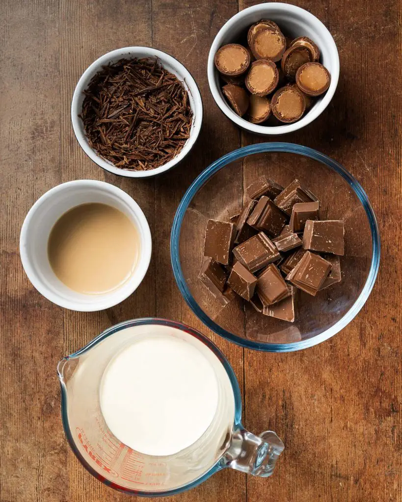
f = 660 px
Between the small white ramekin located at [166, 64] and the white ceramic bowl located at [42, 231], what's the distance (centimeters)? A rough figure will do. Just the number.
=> 14
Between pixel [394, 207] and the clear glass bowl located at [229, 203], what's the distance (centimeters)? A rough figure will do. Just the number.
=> 12
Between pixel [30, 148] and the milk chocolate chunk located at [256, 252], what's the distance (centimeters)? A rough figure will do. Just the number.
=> 19
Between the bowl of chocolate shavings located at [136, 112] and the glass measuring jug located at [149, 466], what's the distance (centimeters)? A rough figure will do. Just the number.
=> 24
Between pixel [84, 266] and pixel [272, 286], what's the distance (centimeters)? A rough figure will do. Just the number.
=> 13
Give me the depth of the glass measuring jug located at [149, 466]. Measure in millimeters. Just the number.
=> 425
